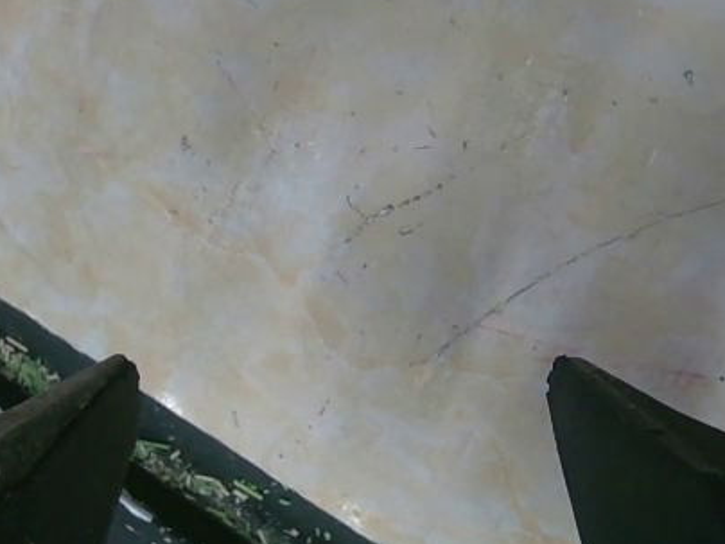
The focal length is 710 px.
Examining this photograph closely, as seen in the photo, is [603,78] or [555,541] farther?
[555,541]

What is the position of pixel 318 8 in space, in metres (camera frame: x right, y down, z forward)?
(-0.012, -0.071, 0.189)

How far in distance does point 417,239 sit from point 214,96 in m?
0.074

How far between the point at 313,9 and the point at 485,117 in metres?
0.056

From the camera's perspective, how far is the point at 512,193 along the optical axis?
0.588ft

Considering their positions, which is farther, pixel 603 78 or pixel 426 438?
pixel 426 438

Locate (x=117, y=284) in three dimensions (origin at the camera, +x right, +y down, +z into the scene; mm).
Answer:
(-81, 4, 234)

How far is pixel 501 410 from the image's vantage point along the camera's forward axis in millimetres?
192

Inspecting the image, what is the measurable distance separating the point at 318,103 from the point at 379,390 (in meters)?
0.083

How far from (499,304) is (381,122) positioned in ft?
0.189

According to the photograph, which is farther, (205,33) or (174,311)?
(174,311)

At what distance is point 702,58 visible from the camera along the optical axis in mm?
157

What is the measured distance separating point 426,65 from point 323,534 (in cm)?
15.6

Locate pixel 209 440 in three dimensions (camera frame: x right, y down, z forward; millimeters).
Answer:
(-55, 60, 251)

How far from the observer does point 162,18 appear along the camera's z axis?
0.681ft

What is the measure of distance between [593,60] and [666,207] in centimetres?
3.9

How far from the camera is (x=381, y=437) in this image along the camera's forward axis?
207mm

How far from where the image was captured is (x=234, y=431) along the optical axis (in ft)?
0.746

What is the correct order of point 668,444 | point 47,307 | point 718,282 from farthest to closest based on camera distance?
point 47,307, point 718,282, point 668,444

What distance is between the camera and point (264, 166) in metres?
0.204

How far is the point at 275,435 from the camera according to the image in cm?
22.2

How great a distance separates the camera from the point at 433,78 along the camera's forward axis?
0.181 m

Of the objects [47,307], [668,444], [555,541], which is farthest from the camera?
[47,307]
